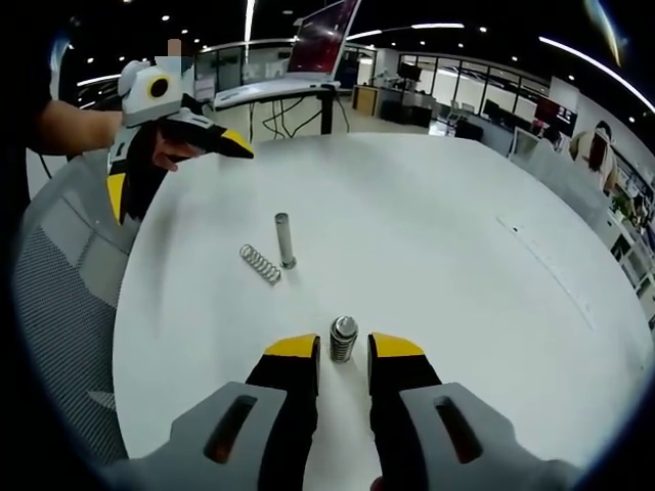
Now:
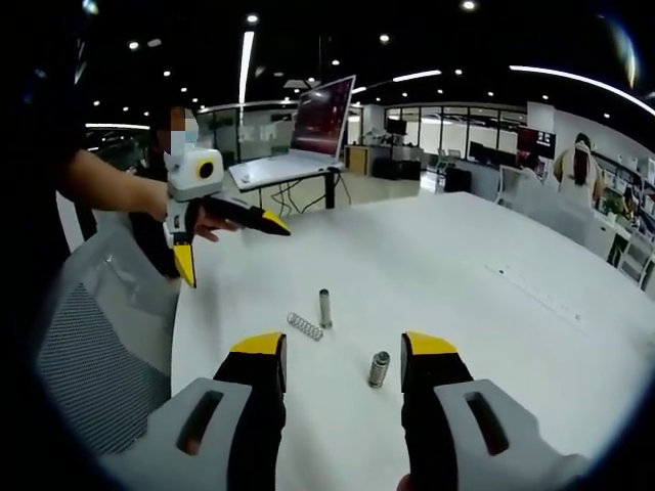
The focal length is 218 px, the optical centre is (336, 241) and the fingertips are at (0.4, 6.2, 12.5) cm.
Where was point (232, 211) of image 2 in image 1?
[191, 133]
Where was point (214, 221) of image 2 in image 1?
[175, 148]
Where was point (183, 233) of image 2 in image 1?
[123, 161]
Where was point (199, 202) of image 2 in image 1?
[154, 126]
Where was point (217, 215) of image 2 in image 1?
[176, 140]
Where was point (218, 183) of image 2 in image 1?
[175, 103]
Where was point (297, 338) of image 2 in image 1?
[249, 277]
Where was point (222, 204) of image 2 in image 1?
[180, 125]
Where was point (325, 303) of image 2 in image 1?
[285, 232]
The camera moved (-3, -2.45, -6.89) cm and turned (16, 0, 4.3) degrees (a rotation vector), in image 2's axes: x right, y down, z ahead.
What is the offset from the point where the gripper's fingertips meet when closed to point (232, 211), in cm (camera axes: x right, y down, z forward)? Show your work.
Match in image 1: (191, 133)
Lens distortion: too large to triangulate
Depth ≈ 27.9 cm
Right of the camera ≈ -14.6 cm
Down from the camera ≈ -4.2 cm
Offset = (right, down, depth) - fingertips = (-14.6, -4.2, 27.9) - (0.4, 6.2, 12.5) = (-15.0, -10.4, 15.4) cm
Between the fingers? no
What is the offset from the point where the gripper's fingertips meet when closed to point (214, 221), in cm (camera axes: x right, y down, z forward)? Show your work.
Match in image 1: (175, 148)
Lens distortion: too large to triangulate
Depth ≈ 28.7 cm
Right of the camera ≈ -18.2 cm
Down from the camera ≈ -3.0 cm
Offset = (right, down, depth) - fingertips = (-18.2, -3.0, 28.7) - (0.4, 6.2, 12.5) = (-18.6, -9.2, 16.2) cm
Between the fingers? no
